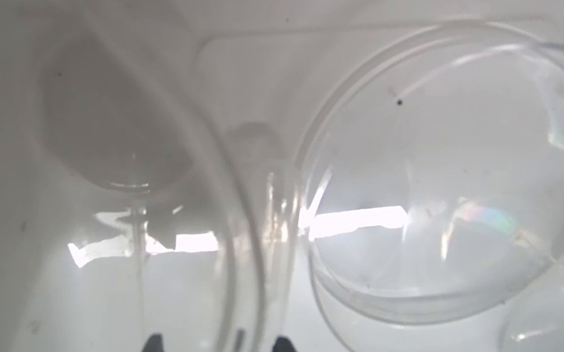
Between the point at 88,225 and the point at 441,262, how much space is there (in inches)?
4.37

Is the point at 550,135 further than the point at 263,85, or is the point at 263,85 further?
the point at 550,135

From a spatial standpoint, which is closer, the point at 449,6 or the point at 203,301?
the point at 449,6

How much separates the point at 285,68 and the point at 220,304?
73 millimetres

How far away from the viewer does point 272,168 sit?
4.53 inches

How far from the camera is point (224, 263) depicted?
12.4 centimetres

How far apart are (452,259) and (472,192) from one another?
0.022m

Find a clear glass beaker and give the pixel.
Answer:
[242, 213]

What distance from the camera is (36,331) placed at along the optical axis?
121 mm

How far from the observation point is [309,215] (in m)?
0.123

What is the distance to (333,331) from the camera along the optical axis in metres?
0.142

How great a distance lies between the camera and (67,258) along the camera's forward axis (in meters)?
0.114

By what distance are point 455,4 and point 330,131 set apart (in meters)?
0.043

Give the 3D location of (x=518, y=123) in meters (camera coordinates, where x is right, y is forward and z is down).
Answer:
(0.066, 0.123, -0.015)

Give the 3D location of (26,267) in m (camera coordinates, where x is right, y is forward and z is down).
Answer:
(-0.078, 0.112, 0.027)

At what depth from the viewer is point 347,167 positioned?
0.390 ft

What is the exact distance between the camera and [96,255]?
11.5cm
